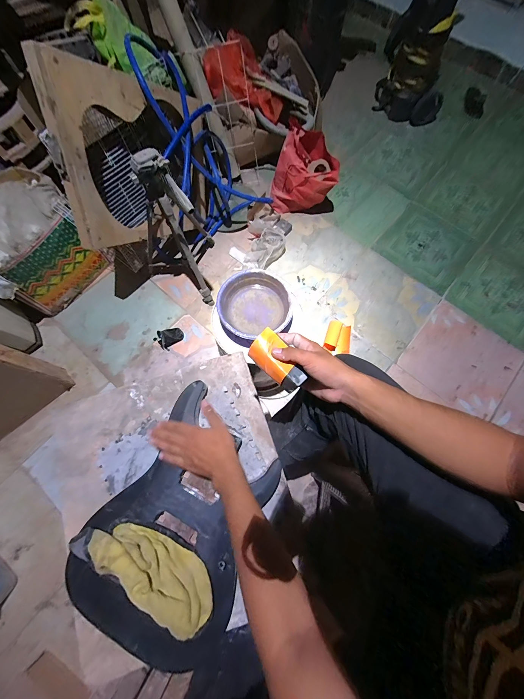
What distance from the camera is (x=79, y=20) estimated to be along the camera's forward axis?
0.963m

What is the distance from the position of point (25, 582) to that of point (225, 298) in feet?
3.522

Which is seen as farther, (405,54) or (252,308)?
(405,54)

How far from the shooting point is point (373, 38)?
1624mm

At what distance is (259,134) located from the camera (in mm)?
1145

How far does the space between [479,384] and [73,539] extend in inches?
51.99

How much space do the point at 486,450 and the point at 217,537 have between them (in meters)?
0.445

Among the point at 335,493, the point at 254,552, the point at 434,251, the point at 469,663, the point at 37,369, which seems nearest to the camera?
the point at 469,663

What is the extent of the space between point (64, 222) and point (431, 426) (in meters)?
1.191

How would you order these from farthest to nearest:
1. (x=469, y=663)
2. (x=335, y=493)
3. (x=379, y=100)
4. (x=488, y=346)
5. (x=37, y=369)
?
1. (x=379, y=100)
2. (x=488, y=346)
3. (x=37, y=369)
4. (x=335, y=493)
5. (x=469, y=663)

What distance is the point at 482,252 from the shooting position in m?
1.156

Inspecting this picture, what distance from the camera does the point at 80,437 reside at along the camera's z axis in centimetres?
57.5

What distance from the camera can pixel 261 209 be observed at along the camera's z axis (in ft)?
4.042

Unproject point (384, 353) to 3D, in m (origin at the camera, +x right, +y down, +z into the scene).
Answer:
(0.489, 0.014, 1.057)

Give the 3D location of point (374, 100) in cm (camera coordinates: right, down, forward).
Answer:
(62.1, -137.9, 146.4)

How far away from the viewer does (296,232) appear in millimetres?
1244

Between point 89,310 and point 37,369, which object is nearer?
point 37,369

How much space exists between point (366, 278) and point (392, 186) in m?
0.549

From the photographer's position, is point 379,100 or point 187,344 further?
point 379,100

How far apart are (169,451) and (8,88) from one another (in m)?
1.331

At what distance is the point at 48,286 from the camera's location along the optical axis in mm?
979

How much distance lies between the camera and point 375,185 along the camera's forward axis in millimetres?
1318

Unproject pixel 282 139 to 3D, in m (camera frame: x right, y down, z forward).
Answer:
(0.088, -0.913, 1.150)
